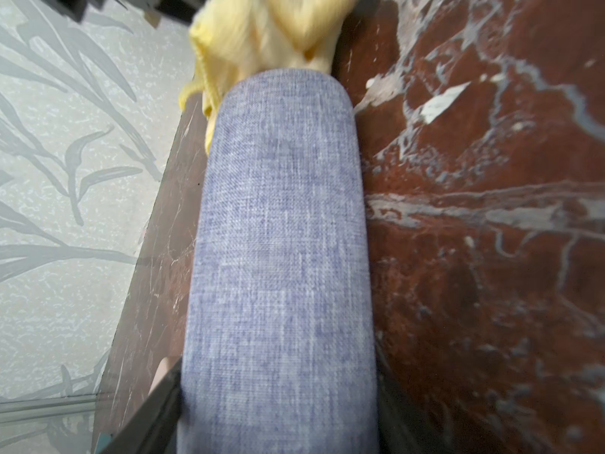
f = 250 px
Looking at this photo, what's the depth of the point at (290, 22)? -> ~11.3 cm
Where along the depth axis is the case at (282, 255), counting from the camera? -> ~8.0 cm
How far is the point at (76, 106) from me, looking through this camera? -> ~45.6 cm
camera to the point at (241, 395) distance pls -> ~6.9 cm
